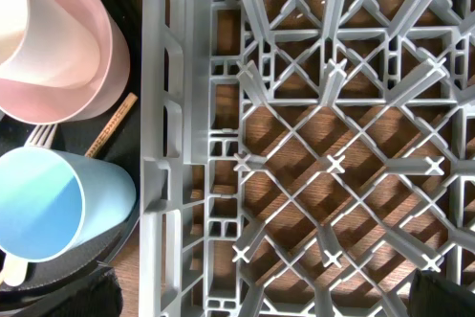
Measured from the fingertips, the blue cup is 9.5 inches away.
To grasp the black tray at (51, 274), the jaws have to slide left.
Depth-wise, along the approach, the black tray lies in front of the fingers by 6.0 inches.
